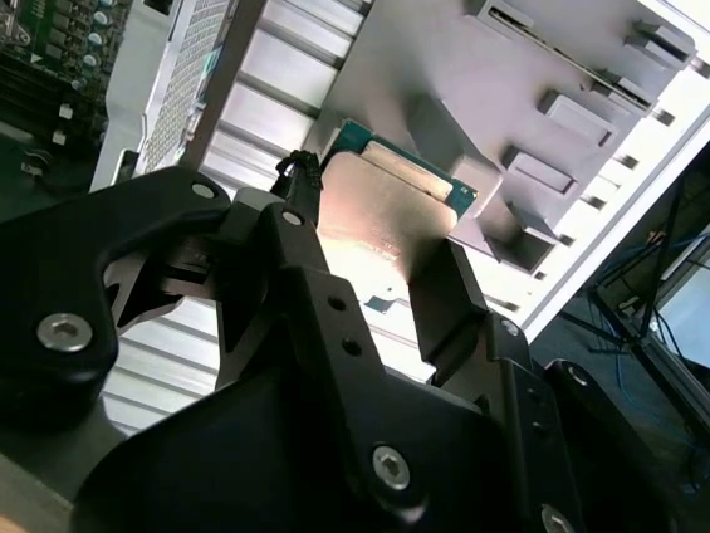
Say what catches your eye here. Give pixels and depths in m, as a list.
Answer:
- cpu [380,209]: 0.153 m

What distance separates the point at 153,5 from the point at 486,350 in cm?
16.9

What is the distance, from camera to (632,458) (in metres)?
0.10

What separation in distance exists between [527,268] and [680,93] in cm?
17.1

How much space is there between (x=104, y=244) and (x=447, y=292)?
0.312 ft

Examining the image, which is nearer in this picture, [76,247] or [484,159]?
[76,247]

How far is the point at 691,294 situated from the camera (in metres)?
1.36

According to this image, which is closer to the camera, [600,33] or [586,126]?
[600,33]

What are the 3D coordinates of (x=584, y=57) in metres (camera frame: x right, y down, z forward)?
(0.163, -0.148, 0.352)

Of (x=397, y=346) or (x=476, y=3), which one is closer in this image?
(x=476, y=3)

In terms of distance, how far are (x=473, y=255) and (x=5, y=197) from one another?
1.142ft

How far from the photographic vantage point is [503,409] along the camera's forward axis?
0.09 metres

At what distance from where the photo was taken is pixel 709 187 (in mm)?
1325

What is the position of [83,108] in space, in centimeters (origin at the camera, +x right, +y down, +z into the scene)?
(-18.7, -10.9, 33.3)

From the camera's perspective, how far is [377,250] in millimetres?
161

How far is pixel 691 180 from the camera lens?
1311mm

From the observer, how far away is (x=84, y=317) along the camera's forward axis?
0.224 ft

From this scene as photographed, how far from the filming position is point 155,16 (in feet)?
0.59
